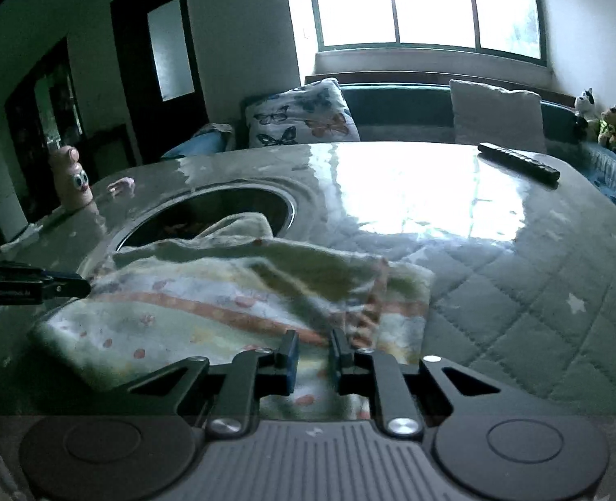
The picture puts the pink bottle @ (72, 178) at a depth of 51.1 centimetres.
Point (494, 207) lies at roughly 30.1 centimetres from the camera.
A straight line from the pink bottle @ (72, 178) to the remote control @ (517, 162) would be 88.2 centimetres long.
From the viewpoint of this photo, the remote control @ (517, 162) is 40.1 centimetres away.
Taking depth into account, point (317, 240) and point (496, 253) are 16.7 centimetres apart.
